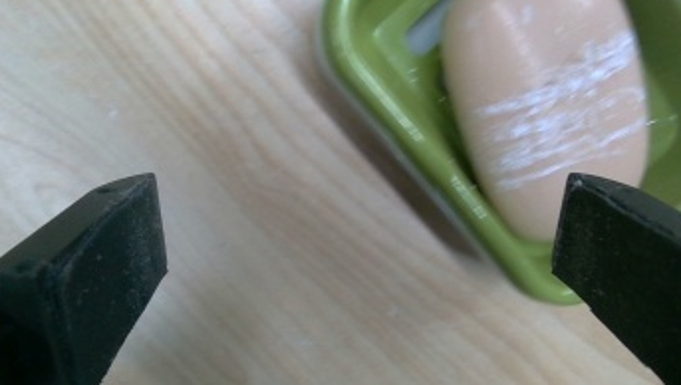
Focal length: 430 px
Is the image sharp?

No, it's somewhat blurry.

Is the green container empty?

No, it has a smooth, pale pinkish object in it.

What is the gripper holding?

The gripper is open and isn't holding anything.

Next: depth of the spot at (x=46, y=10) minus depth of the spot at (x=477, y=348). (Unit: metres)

-0.049 meters

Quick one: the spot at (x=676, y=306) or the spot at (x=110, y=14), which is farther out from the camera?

The spot at (x=110, y=14)

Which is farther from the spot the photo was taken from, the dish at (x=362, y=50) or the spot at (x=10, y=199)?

The spot at (x=10, y=199)

